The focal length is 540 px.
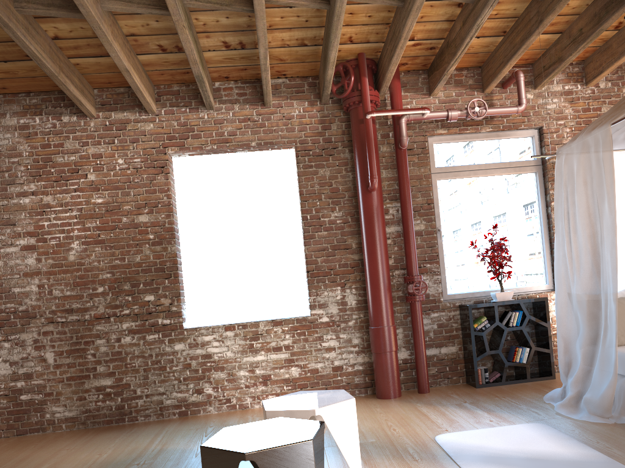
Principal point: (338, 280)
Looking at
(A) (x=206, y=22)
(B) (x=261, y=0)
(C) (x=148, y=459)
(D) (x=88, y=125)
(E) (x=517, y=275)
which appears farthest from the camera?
(E) (x=517, y=275)

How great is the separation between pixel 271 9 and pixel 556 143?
3377 mm

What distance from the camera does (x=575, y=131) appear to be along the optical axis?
19.4ft

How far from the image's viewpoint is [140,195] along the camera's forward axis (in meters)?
5.43

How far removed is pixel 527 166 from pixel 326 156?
222 centimetres

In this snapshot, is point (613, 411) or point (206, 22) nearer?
point (613, 411)

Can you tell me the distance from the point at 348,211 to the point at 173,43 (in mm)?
2264

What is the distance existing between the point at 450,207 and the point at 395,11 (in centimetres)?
210

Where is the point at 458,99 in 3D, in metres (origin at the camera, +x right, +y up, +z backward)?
(1.27, 1.95, -5.78)

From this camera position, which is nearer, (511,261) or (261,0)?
(261,0)

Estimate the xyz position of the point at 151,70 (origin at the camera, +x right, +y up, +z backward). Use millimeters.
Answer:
(-1802, 2006, -5145)

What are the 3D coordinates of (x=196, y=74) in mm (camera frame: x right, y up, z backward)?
(-1263, 1808, -4721)

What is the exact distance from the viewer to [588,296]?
13.6ft

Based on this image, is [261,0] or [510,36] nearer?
[261,0]

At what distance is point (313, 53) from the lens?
16.8ft

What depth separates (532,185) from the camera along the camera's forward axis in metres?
5.94

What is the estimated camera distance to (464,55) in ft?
18.0

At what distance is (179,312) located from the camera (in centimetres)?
544

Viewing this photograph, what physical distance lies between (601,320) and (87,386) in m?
4.72

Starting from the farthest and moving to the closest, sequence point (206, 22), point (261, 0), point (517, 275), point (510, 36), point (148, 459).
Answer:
point (517, 275)
point (510, 36)
point (206, 22)
point (148, 459)
point (261, 0)

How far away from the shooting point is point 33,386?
529 cm

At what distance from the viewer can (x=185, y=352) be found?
5.44 metres

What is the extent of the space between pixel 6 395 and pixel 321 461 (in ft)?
13.7
